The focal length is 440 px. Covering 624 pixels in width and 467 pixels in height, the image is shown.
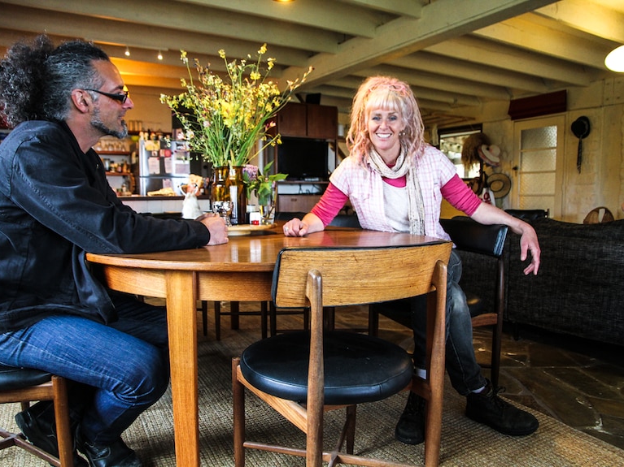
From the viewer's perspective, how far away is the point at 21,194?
1165 millimetres

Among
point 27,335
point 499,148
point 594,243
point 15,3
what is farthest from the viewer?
point 499,148

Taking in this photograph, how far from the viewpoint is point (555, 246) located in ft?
9.42

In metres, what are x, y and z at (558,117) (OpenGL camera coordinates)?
(4.65, 2.20, -8.51)

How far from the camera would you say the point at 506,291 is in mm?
3125

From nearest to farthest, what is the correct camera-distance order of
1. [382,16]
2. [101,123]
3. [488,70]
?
[101,123] < [382,16] < [488,70]

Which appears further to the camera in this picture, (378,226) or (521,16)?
(521,16)

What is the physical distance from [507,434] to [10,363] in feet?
5.77

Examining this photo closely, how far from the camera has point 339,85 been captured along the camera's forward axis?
7.61 metres

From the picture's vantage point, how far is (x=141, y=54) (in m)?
5.93

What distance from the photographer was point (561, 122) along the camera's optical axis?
847cm

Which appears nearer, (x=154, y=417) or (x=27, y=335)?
(x=27, y=335)

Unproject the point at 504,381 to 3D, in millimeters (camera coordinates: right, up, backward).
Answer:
(1003, -775, -2350)

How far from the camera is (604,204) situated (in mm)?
7921

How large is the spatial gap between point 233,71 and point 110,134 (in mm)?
701

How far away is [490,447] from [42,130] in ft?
6.08

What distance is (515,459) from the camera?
1.62 meters

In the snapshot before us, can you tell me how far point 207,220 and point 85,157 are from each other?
1.41ft

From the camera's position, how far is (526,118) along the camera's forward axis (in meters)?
8.95

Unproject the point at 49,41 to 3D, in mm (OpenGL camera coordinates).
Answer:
(-851, 621, -1422)

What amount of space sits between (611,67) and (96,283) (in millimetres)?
5197

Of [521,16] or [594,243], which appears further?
[521,16]

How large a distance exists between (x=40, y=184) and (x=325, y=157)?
6.95 m
